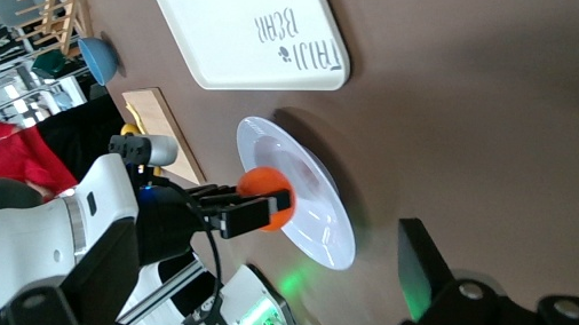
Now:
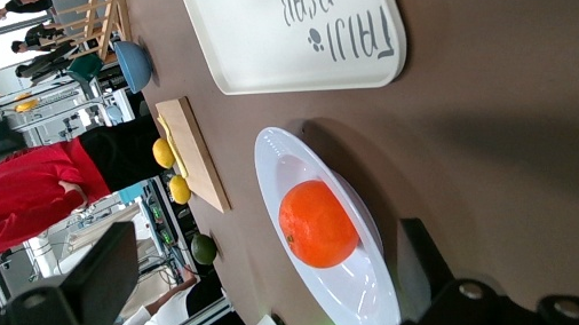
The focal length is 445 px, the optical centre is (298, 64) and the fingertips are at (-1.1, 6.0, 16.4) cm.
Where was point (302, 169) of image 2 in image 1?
[276, 145]
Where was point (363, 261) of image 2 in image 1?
[325, 205]
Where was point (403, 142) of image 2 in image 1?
[351, 124]
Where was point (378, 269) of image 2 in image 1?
[337, 210]
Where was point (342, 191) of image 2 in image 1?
[311, 160]
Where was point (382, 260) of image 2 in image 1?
[341, 203]
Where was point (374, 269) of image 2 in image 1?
[334, 210]
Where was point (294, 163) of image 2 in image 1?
[270, 141]
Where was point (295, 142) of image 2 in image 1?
[273, 127]
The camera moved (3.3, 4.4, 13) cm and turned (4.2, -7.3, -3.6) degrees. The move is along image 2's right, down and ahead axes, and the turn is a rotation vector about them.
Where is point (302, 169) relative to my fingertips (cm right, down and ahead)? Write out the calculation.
Same point in image 1: (276, 145)
Lens distortion: small
Without the rotation = (276, 145) rotated by (-4.2, 7.3, 3.6) degrees = (327, 180)
Parallax in x = 327 - 302 = 25 px
Pixels from centre = 327 - 298 = 29 px
Depth = (focal length * move right - pixels from centre * move ahead) / parallax = (445 * 3.3 - 29 * 13) / 25 = (1468.5 - 377) / 25 = 1091.5 / 25 = 43.7 cm
Right of the camera = (x - centre x) * depth / focal length = (302 - 298) * 43.7 / 445 = 0.4 cm
Down from the camera = (y - centre y) * depth / focal length = (169 - 64) * 43.7 / 445 = 10.3 cm
From the fingertips = (right, down, depth) - fingertips = (0.4, 10.3, 43.7) - (-1.1, 6.0, 16.4) = (1.5, 4.3, 27.3) cm
Is that point where the fingertips would close? no
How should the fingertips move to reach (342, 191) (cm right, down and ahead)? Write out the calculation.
Same point in image 1: (311, 160)
Lens distortion: small
Without the rotation = (311, 160) rotated by (-4.2, 7.3, 3.6) degrees = (362, 199)
Parallax in x = 362 - 342 = 20 px
Pixels from centre = 362 - 298 = 64 px
Depth = (focal length * move right - pixels from centre * move ahead) / parallax = (445 * 3.3 - 64 * 13) / 20 = (1468.5 - 832) / 20 = 636.5 / 20 = 31.8 cm
Right of the camera = (x - centre x) * depth / focal length = (342 - 298) * 31.8 / 445 = 3.1 cm
Down from the camera = (y - centre y) * depth / focal length = (191 - 64) * 31.8 / 445 = 9.1 cm
From the fingertips = (right, down, depth) - fingertips = (3.1, 9.1, 31.8) - (-1.1, 6.0, 16.4) = (4.2, 3.1, 15.4) cm
Is that point where the fingertips would close? no
